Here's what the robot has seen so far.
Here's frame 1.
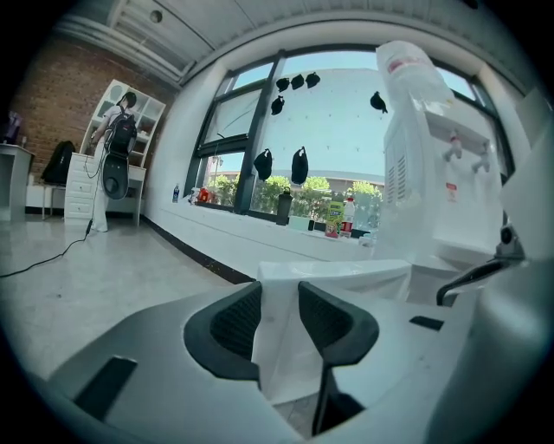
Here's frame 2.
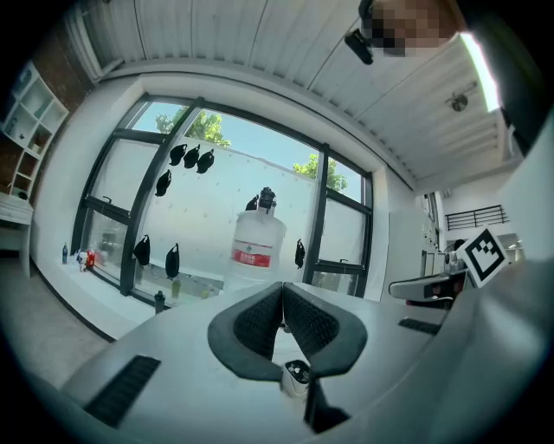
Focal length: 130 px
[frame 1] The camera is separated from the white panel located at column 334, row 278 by 107 mm.
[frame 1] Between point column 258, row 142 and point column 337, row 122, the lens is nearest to point column 337, row 122.
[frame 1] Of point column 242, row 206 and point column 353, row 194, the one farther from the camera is point column 242, row 206.
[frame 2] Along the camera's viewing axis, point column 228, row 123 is 1244 mm out.
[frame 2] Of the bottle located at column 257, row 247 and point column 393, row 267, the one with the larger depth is point column 393, row 267.
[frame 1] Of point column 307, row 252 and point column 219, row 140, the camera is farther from point column 219, row 140.
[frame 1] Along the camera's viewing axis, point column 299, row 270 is 110 mm out.
